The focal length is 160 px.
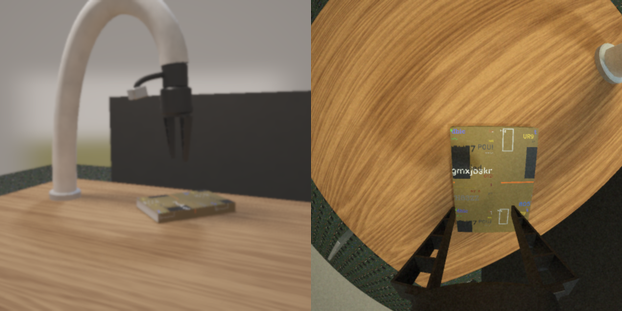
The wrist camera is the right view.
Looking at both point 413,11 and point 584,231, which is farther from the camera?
point 584,231

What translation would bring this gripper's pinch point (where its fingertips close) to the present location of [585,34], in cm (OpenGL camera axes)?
(21.8, 31.3, -2.9)

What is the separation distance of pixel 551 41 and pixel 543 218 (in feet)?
1.198

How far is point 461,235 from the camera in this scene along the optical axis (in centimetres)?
33.7

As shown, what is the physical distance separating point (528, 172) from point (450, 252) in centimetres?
28.2

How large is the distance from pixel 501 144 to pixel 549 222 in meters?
0.222

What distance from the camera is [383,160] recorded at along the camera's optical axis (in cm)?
30.8

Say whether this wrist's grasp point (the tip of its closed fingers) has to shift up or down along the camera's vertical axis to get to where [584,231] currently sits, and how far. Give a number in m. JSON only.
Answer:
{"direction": "down", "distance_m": 0.261}

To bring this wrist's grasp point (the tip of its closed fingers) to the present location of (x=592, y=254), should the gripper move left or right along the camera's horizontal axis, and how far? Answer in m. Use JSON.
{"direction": "right", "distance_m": 0.431}

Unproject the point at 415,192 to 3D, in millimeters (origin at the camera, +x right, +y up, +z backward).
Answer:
(-107, -75, -318)

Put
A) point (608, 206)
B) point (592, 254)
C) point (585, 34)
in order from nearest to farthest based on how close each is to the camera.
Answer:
point (585, 34)
point (592, 254)
point (608, 206)

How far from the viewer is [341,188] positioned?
13.72 inches

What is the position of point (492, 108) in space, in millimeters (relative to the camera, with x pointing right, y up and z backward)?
(42, 81, -260)

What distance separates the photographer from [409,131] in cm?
28.6

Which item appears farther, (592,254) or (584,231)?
(584,231)

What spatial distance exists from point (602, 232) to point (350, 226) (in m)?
0.892

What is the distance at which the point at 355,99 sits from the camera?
0.920 feet

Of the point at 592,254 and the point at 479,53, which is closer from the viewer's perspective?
the point at 479,53

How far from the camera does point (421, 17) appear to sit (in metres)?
0.225

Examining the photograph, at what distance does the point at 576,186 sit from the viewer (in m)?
0.279

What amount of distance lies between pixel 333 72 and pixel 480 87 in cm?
37.1

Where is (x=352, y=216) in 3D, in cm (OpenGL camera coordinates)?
(-34.2, -17.8, -37.1)

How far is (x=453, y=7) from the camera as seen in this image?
215mm

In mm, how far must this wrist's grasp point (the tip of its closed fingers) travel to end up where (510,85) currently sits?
205

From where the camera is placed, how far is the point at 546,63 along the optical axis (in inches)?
8.93

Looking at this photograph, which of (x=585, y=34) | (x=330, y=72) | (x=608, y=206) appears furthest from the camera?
(x=608, y=206)

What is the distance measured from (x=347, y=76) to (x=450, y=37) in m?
0.250
